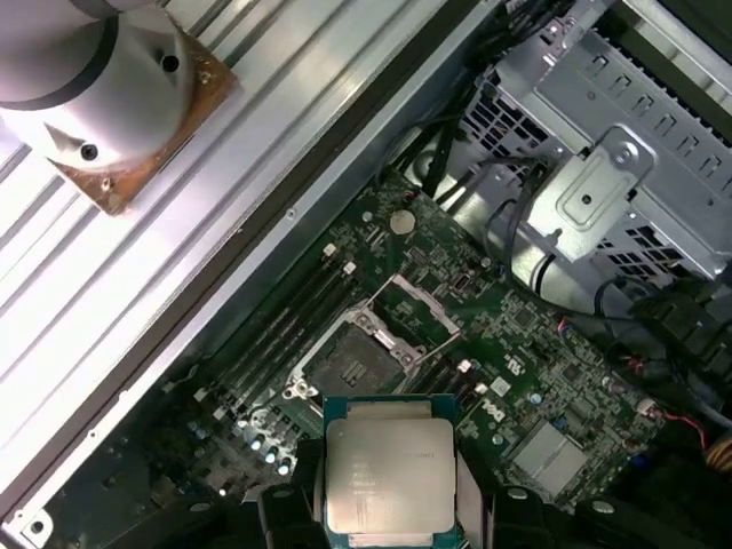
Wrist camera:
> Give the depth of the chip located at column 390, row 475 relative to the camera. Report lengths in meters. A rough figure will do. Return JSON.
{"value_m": 0.15}
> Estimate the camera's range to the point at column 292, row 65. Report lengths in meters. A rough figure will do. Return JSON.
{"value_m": 0.39}
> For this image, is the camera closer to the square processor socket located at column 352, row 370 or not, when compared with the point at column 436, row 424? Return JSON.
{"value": false}
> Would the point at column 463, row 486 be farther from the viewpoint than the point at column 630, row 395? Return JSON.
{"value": false}
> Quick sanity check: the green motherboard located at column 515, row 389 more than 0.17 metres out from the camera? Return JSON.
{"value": true}
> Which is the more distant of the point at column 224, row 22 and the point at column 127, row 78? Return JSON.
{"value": "point at column 224, row 22"}
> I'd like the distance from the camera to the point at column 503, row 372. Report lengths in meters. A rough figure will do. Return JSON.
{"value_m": 0.36}
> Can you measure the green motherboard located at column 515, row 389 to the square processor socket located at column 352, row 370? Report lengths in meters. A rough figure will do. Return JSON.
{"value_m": 0.13}
